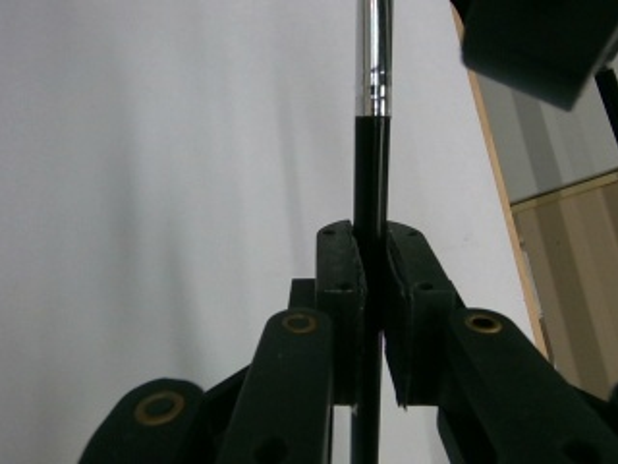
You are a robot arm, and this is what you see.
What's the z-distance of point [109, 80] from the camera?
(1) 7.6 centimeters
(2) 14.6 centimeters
2
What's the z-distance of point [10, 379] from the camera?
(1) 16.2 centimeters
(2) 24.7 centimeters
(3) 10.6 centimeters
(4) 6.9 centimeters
3
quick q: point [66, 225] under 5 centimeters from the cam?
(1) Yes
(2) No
2
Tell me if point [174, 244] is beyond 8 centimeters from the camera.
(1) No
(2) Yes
2
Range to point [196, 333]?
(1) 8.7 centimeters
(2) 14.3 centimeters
2
